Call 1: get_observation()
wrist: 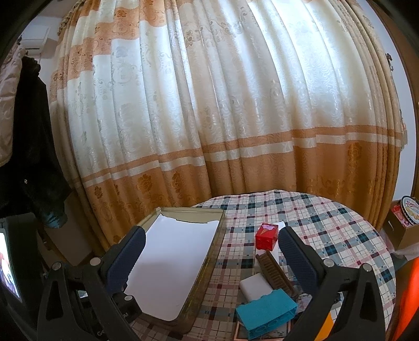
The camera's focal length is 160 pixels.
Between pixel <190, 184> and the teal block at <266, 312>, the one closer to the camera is the teal block at <266, 312>.
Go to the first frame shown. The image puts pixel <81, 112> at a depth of 66.4 cm.
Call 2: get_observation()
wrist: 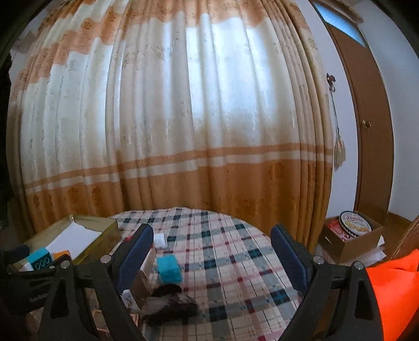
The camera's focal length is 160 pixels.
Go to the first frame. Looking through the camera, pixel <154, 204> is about 74.7 cm away.
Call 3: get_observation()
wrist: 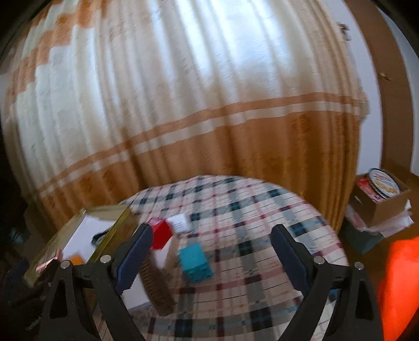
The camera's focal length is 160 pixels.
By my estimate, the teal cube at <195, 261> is 17.8 cm from the camera.
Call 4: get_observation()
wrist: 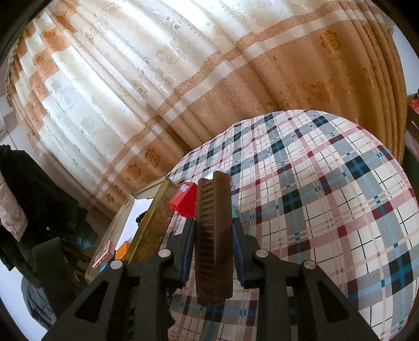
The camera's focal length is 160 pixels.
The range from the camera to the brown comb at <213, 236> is 9.9 cm.
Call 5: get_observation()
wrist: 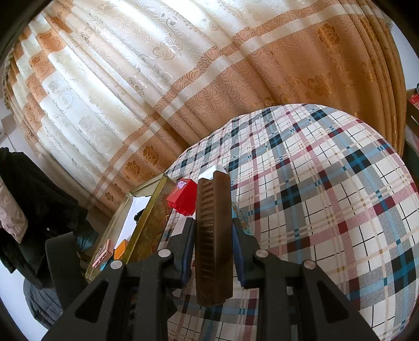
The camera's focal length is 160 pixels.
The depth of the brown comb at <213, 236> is 9.9 cm.
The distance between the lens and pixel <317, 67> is 31.0 cm.
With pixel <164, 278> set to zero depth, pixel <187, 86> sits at 32.6 cm.
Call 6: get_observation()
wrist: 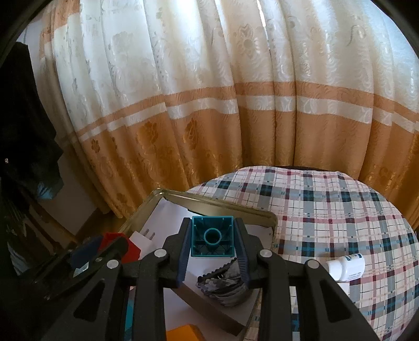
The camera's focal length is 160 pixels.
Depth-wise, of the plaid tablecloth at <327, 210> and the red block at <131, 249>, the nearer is the red block.
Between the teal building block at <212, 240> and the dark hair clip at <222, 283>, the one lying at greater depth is the dark hair clip.
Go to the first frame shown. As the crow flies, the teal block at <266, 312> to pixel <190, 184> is 57.1 cm.
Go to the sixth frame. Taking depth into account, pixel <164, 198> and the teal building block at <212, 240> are 17.5 cm apart.
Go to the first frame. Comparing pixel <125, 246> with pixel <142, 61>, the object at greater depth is pixel <142, 61>.
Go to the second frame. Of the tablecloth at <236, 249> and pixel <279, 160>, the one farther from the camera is pixel <279, 160>.
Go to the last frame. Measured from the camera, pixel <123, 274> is 6.2 cm away.
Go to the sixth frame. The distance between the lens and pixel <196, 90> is 38.9 cm.
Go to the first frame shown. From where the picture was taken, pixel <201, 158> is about 58.5 cm away.
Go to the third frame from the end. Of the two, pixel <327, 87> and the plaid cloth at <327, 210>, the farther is pixel <327, 87>.
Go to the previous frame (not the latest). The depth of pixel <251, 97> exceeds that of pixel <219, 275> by 27.2 cm.
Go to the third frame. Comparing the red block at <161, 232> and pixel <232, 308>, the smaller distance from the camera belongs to pixel <232, 308>.
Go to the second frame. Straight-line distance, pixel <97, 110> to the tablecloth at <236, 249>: 72.4 cm.
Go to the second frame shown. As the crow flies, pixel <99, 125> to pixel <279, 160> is 81.2 cm.
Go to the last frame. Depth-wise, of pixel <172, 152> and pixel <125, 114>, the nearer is pixel <125, 114>.
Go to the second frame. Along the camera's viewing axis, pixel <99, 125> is 54.3 cm out.
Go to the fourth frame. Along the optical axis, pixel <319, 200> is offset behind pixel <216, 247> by 3.2 cm.
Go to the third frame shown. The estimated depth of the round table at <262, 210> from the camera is 27.2 cm.
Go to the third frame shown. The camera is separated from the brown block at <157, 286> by 15.3 cm.
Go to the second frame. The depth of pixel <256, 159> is 61.9 cm.
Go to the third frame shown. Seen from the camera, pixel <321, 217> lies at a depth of 20.3 cm.
